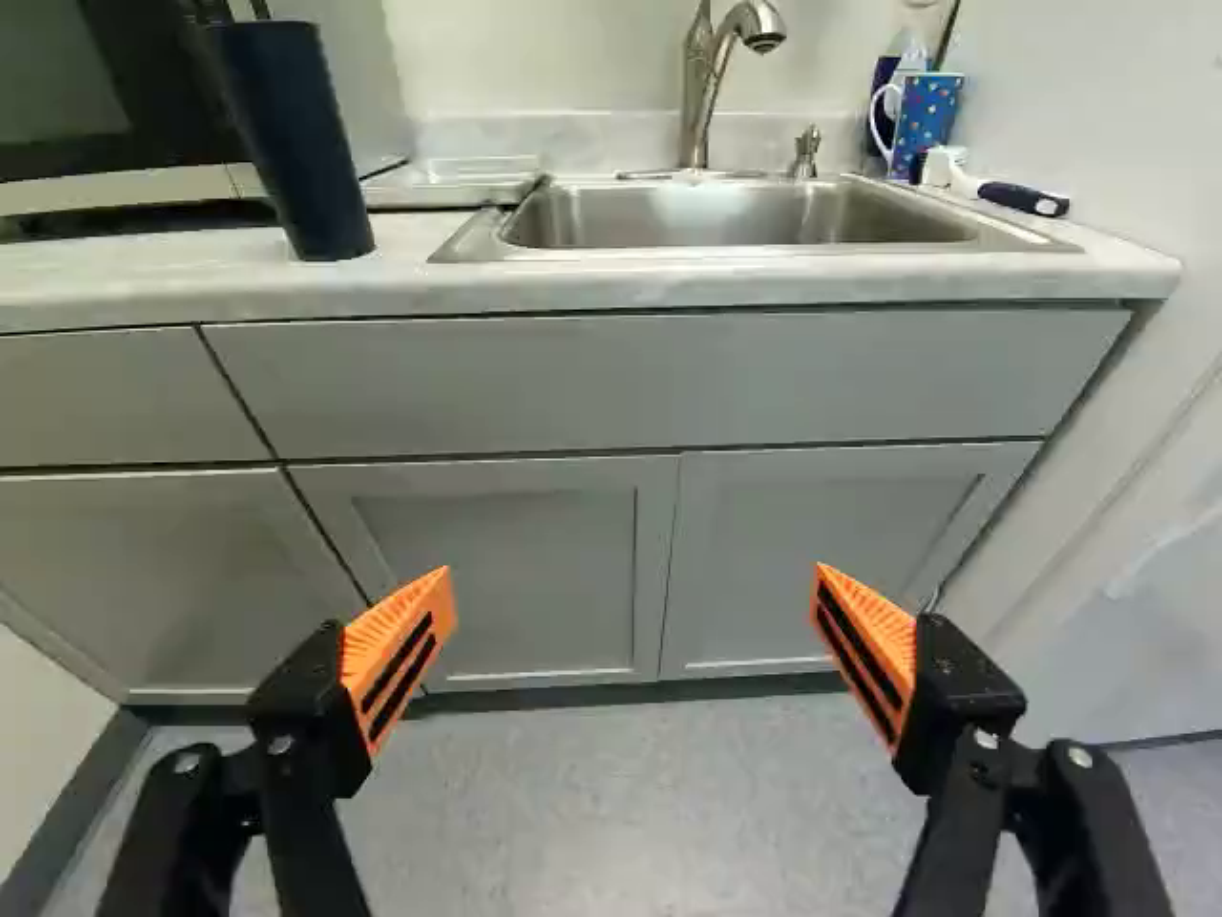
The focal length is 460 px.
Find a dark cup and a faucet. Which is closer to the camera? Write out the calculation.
Dark cup: pixel (273, 75), depth ≈ 33.1 cm
Faucet: pixel (707, 58), depth ≈ 67.8 cm
Depths: 33.1 < 67.8
Closer: dark cup
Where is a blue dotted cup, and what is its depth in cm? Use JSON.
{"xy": [930, 94], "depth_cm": 67.9}
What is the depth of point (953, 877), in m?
0.079
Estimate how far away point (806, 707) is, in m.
0.962
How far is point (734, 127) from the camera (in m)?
0.815
